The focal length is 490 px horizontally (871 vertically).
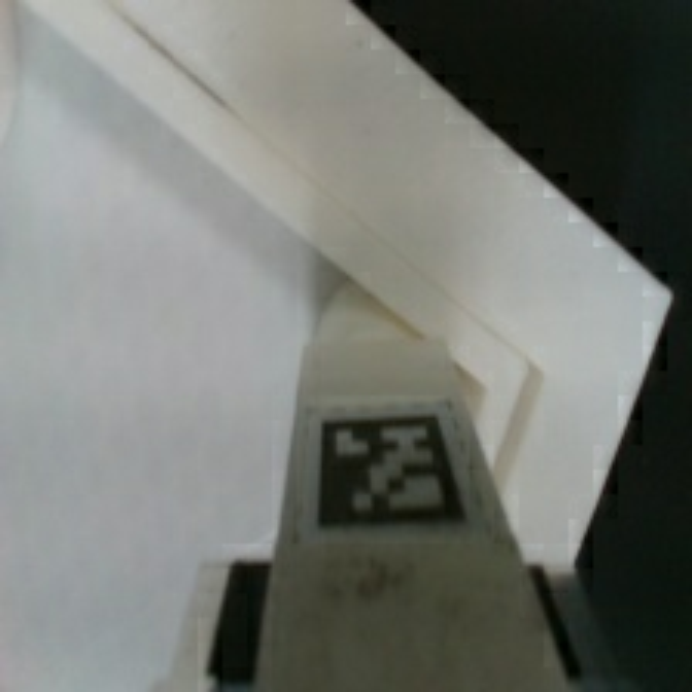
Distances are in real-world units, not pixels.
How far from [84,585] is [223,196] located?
0.082 m

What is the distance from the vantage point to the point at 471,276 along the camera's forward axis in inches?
4.15

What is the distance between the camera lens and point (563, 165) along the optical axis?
0.417ft

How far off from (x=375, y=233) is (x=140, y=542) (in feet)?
0.304

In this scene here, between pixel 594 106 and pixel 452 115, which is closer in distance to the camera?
pixel 452 115

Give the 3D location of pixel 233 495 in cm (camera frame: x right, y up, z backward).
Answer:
(-3.5, -2.6, -14.3)

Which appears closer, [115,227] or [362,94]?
[362,94]

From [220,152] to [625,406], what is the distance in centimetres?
9.5

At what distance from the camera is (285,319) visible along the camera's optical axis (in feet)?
0.438

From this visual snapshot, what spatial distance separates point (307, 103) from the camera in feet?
0.324

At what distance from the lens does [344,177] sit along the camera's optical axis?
102mm

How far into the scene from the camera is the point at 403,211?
0.103 m

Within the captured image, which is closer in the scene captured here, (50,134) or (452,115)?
(452,115)

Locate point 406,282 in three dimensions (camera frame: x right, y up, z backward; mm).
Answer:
(12, 7, -105)

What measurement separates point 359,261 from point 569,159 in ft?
0.202

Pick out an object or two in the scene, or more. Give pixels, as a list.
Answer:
- leg (387, 464)

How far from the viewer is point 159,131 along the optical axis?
0.125m

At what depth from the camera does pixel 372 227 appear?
0.339 feet
